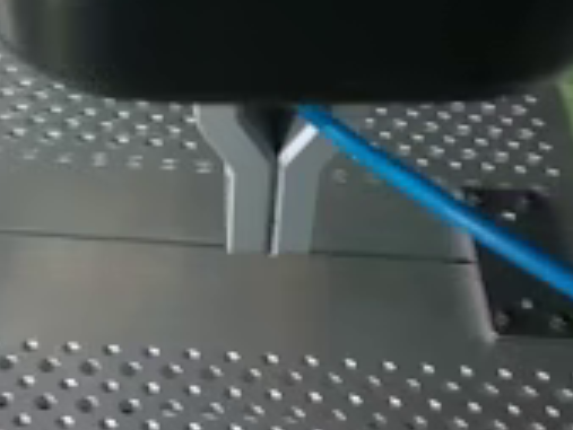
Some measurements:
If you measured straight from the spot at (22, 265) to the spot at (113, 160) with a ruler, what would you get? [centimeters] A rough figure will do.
Estimated: 9 cm.
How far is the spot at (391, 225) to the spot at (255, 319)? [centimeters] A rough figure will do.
That's roughly 11 cm.
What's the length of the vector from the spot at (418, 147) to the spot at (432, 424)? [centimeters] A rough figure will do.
Roughly 19 cm.
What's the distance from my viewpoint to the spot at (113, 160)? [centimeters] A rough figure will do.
It's 58 cm away.
